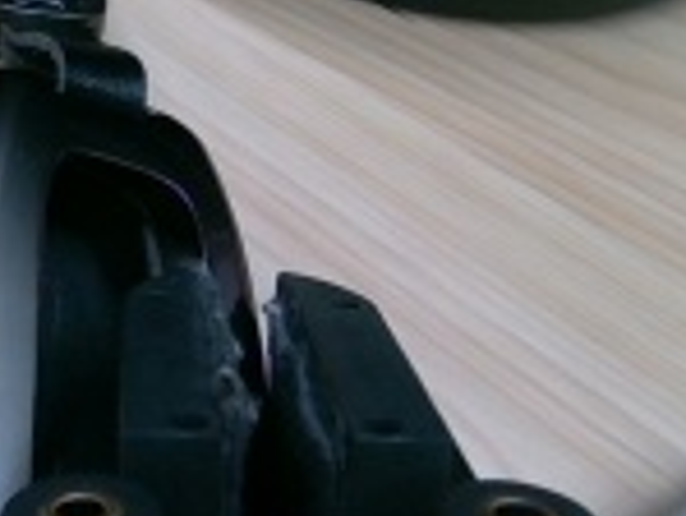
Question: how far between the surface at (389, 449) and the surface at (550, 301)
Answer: About 8.2 centimetres.

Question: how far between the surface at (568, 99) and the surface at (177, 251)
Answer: About 9.9 centimetres.

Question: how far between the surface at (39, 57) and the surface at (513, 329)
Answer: About 7.6 centimetres.

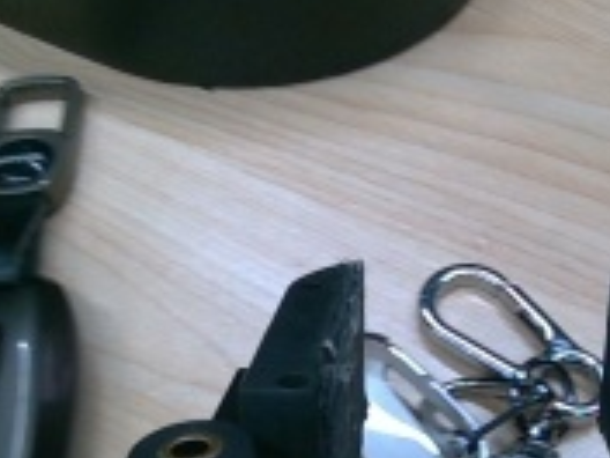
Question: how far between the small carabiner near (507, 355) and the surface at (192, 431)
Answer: About 9.6 centimetres.

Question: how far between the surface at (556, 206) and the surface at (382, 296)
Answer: About 4.9 centimetres.

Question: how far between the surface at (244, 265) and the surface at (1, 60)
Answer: About 9.6 centimetres.

